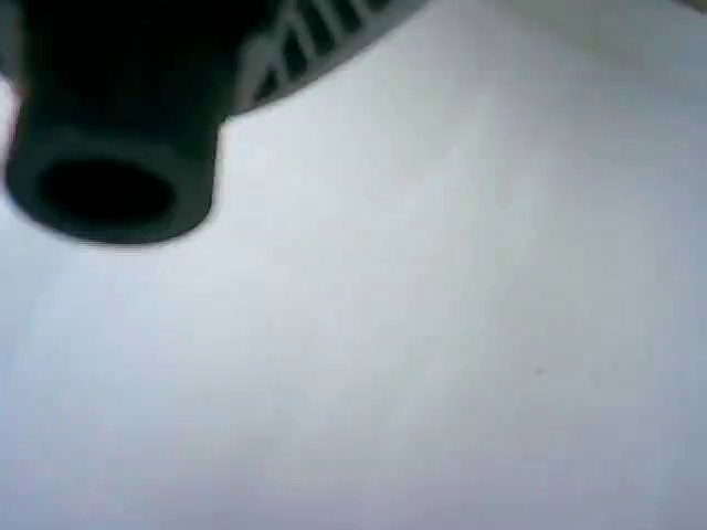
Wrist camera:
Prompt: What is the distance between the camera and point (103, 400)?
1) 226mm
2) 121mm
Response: 1

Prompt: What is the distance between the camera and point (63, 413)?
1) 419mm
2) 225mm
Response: 2

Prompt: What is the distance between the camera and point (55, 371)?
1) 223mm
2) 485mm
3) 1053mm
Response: 1

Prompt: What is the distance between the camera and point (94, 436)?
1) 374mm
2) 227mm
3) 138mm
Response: 2

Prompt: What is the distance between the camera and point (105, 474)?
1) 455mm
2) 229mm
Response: 2

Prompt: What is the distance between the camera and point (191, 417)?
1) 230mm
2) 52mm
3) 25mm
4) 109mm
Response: 1

